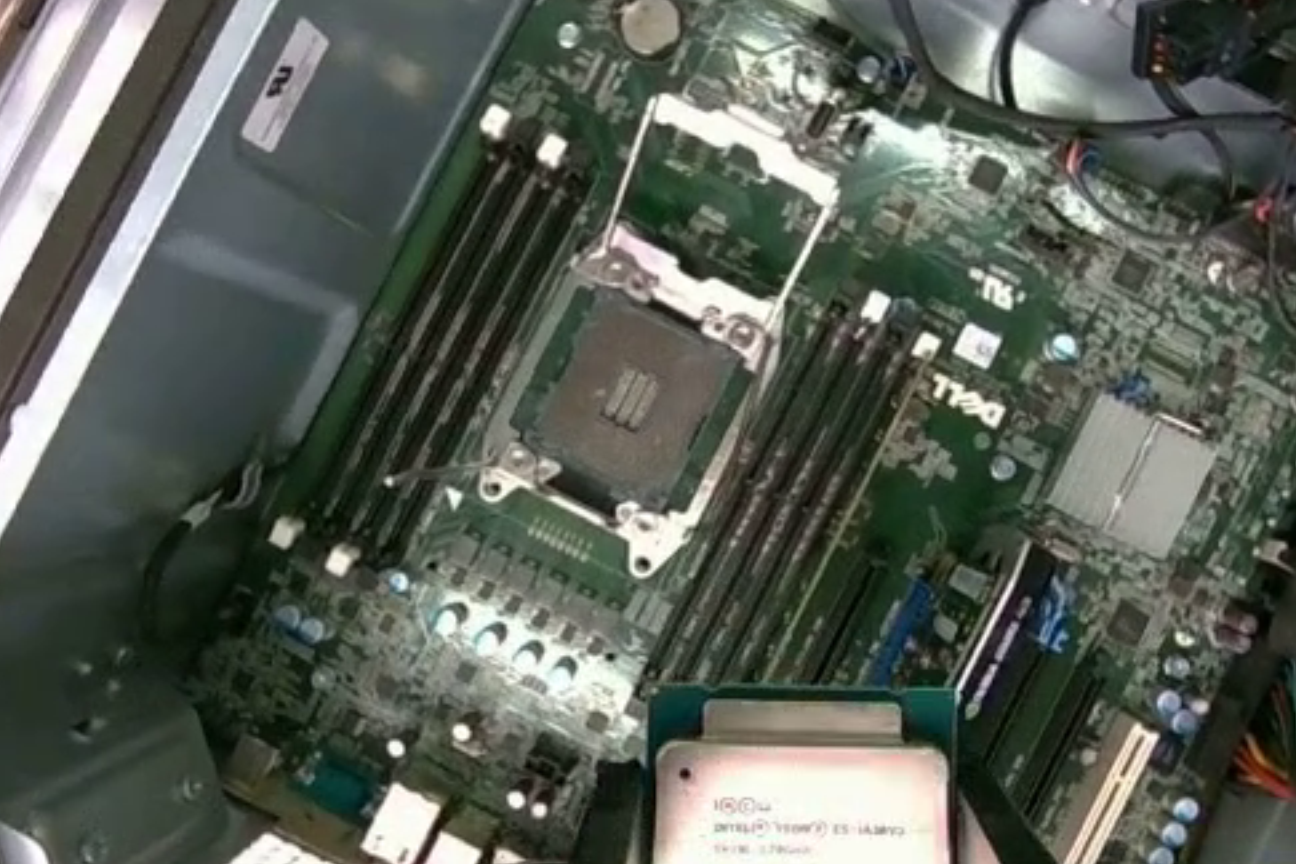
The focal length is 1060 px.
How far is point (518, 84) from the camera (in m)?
0.353
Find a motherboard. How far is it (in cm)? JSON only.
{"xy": [756, 372], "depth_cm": 34.7}
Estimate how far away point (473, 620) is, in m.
0.349
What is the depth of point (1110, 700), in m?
0.352
